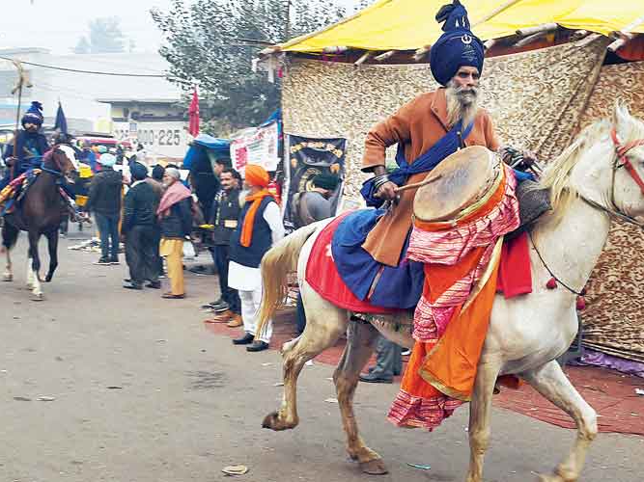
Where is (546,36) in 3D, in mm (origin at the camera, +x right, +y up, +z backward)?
(2262, 2063, -8823)

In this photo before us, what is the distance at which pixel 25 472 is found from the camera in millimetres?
5212

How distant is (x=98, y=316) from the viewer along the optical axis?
36.1ft

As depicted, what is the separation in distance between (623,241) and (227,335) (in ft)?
14.7

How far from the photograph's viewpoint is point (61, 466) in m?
5.37

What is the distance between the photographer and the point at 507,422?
678cm

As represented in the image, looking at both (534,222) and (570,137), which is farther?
(570,137)

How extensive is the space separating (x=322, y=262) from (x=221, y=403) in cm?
208

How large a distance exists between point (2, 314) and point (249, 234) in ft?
11.2

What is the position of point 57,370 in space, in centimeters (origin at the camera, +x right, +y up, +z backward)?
(-240, -118, -804)

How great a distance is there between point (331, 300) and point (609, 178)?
6.05ft

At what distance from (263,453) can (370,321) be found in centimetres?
119

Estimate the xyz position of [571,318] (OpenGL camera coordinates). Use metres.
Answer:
(1.33, -0.42, -4.70)

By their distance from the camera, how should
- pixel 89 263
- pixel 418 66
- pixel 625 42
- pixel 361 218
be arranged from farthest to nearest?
pixel 89 263 > pixel 418 66 > pixel 625 42 > pixel 361 218

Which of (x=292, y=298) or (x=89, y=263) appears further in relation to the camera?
(x=89, y=263)

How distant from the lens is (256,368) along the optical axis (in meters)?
8.53

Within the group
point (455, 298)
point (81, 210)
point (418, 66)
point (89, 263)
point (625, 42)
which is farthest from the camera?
point (81, 210)

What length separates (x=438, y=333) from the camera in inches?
183

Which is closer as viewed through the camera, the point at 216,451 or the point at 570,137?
the point at 216,451

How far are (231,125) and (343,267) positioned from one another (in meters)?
17.4

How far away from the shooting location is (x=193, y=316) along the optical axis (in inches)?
446

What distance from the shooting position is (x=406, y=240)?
16.7 ft

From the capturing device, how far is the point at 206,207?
584 inches
